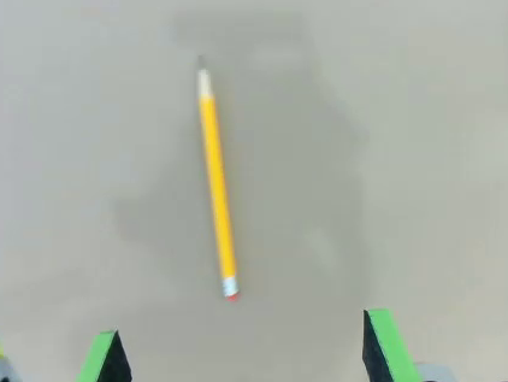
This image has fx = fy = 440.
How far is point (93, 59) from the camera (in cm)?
26.4
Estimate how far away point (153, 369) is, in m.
0.323
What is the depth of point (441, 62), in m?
0.250
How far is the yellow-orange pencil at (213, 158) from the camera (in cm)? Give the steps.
True size ≈ 16.2 cm
Opposite edges: (201, 58), (232, 300)
Apparent size = √((232 − 201)² + (300 − 58)²) = 244 px
Depth = focal length × true size / apparent size = 440 × 16.2 / 244 = 29.2 cm
